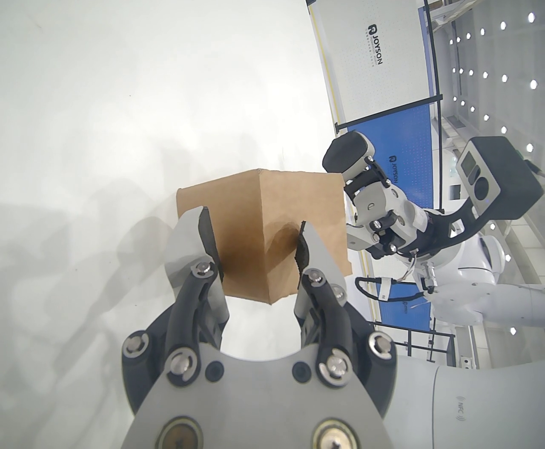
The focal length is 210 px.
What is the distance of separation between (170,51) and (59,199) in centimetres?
14.3

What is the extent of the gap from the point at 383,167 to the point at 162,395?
326.1 centimetres

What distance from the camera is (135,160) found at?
13.6cm

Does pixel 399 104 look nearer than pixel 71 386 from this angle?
No

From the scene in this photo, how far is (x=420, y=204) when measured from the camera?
107.60 inches

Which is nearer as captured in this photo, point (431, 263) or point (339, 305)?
point (339, 305)

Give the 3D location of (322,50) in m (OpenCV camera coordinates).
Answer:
(0.736, -2.094, 2.290)

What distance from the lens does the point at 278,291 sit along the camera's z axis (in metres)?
0.123

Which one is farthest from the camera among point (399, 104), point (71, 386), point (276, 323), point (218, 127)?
point (399, 104)

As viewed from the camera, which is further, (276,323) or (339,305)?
(276,323)

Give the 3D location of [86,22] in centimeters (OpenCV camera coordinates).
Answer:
(-10.6, -12.5, 10.8)

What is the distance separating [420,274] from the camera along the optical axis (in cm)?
25.7

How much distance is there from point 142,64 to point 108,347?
193 mm

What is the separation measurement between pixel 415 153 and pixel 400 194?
2.946m

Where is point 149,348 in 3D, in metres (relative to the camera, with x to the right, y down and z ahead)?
(-0.038, 0.041, 0.067)

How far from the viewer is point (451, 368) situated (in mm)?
356

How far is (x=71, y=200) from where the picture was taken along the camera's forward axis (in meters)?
0.107

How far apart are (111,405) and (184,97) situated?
23.1cm

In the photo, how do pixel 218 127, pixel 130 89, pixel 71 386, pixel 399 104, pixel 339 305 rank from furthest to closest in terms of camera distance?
pixel 399 104, pixel 218 127, pixel 130 89, pixel 71 386, pixel 339 305

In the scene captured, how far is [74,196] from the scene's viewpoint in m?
0.108

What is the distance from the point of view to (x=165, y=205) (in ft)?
0.505

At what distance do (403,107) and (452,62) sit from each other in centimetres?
373.9

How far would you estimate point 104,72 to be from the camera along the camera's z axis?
119 millimetres
